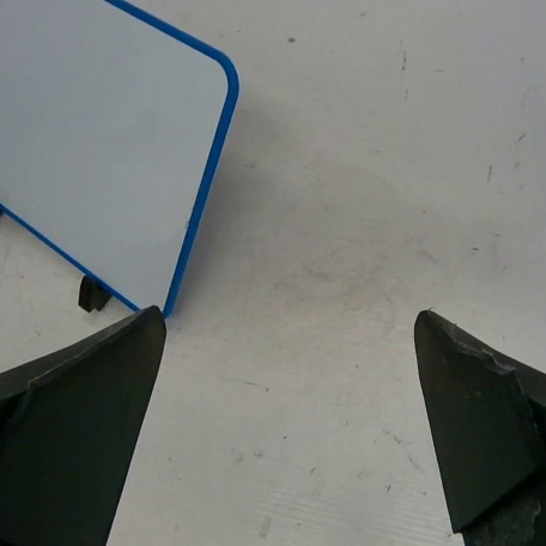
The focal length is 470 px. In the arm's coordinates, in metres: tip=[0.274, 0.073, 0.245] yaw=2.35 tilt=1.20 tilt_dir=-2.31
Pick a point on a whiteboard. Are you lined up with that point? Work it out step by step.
Whiteboard: at (80, 111)
Going straight down, the gripper lands at: (336, 379)
Gap right in the image ≈ -0.178 m
Gap up in the image ≈ 0.180 m
Image right, in the arm's axes = (cos(yaw), sin(yaw)) = (cos(2.35), sin(2.35)) = (-0.703, 0.711)
Image up, in the arm's axes = (-sin(yaw), cos(yaw)) = (-0.711, -0.703)
Move = gap right * image right + gap up * image up = -0.178 * (-0.703, 0.711) + 0.180 * (-0.711, -0.703) = (-0.003, -0.253) m
Goal = tip + move = (0.274, 0.073) + (-0.003, -0.253) = (0.271, -0.180) m
Distance to move = sqrt((-0.003)^2 + (-0.253)^2) = 0.253 m
Lined up (within 0.02 m)? 0.253 >= 0.02, so no
